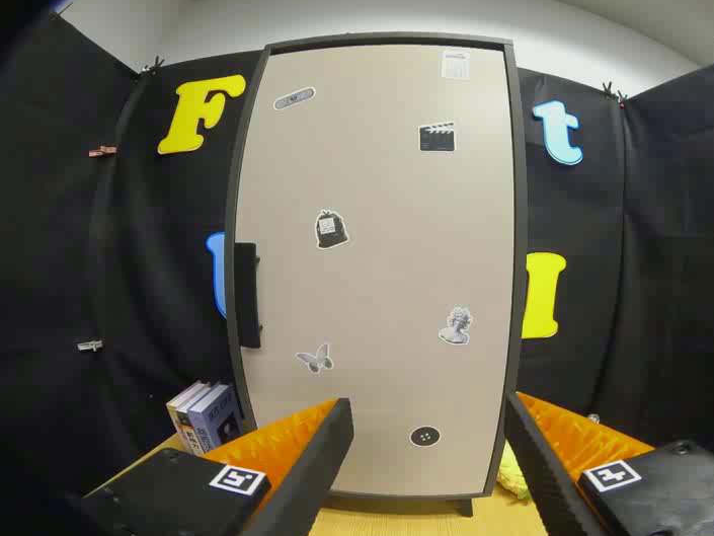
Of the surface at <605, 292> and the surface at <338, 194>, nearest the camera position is the surface at <338, 194>.
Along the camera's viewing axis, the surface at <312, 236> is 39.6 cm out.
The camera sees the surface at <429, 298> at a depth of 37.5 cm.
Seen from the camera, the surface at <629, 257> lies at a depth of 81.9 cm.
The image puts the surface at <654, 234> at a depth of 70.8 cm.
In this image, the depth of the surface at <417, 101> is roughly 36.5 cm.
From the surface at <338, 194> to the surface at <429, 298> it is 17.7 cm.
